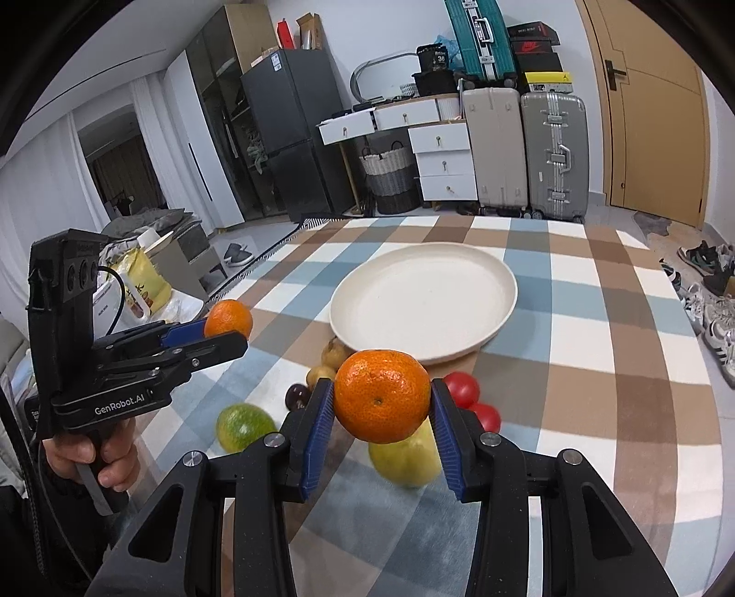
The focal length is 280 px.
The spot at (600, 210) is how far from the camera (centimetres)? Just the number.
151.2

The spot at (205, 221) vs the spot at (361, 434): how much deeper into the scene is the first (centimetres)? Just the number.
313.7

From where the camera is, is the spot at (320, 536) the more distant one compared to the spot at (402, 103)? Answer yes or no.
no

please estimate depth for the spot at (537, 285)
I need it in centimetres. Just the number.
32.2

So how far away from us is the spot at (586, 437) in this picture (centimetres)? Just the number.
16.7

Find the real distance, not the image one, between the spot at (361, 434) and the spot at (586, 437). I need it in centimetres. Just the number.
18.9

